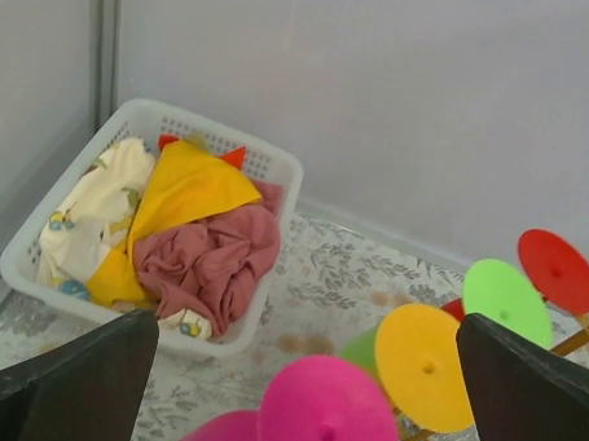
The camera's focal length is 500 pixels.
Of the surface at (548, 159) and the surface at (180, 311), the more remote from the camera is the surface at (548, 159).
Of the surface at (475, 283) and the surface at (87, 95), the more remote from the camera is the surface at (87, 95).
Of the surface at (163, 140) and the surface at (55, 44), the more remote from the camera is the surface at (163, 140).
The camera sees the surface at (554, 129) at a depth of 66.6 cm.
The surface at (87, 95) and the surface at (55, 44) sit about 13.3 cm from each other.
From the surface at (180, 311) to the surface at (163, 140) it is 28.5 cm.
